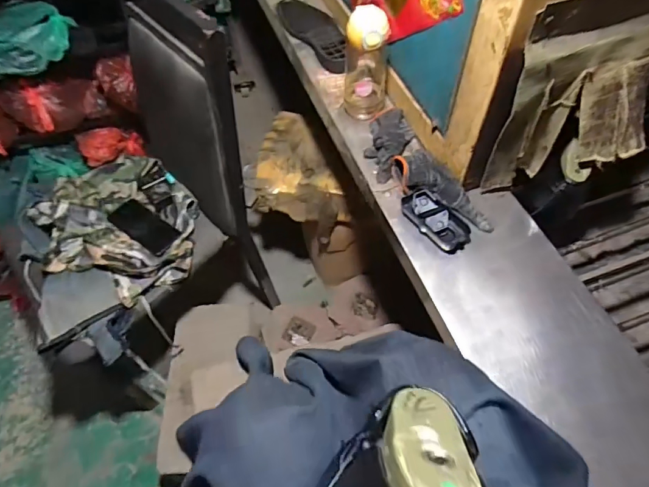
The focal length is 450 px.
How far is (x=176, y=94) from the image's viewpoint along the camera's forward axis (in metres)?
0.807

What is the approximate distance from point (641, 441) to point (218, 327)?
87.8 centimetres

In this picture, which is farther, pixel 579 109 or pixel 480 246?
pixel 480 246

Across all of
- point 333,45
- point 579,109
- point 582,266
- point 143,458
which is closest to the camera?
point 579,109

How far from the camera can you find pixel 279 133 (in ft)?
3.992

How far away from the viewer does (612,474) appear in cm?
51.6

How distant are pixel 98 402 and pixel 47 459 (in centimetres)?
17.0

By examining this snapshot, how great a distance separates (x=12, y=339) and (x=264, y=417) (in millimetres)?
1267

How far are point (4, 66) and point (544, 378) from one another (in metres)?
1.309

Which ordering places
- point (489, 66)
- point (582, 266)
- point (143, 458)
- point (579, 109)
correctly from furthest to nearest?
point (143, 458) > point (582, 266) > point (579, 109) > point (489, 66)

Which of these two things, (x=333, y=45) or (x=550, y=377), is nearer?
(x=550, y=377)

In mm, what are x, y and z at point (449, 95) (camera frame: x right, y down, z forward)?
(183, -218, 650)

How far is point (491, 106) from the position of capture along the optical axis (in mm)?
571

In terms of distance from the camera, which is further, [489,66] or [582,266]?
[582,266]

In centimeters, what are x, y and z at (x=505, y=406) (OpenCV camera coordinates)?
(17.4, 15.6, 44.0)

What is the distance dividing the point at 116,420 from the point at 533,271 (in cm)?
109.1

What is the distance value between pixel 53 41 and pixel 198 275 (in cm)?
72.8

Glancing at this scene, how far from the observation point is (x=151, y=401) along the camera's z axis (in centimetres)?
118.9

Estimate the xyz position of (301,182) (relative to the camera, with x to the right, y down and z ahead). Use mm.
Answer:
(-58, -153, 1101)

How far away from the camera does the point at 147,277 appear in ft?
2.984

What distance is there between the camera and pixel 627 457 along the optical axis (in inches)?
20.54

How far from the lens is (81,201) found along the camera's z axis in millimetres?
967

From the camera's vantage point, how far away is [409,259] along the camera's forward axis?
67.4 cm
